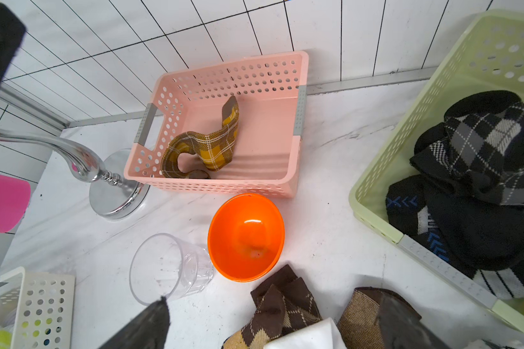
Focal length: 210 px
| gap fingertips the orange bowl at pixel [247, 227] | 241 mm |
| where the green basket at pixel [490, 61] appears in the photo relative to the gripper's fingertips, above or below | above |
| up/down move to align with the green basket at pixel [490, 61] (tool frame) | up: 105 mm |
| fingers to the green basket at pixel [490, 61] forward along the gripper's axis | 274 mm |
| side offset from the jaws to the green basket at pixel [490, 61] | right: 295 mm |
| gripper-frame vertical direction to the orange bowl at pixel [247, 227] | down |
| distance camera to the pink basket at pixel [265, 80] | 389 mm |
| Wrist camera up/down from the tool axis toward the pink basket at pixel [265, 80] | up |
